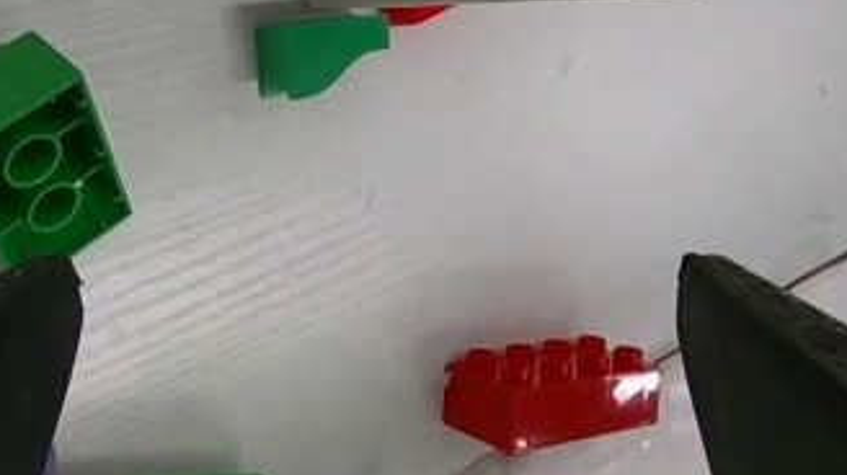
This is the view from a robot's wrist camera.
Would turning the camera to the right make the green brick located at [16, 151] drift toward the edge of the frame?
yes
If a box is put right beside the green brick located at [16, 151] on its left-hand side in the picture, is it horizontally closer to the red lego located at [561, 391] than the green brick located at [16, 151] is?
no
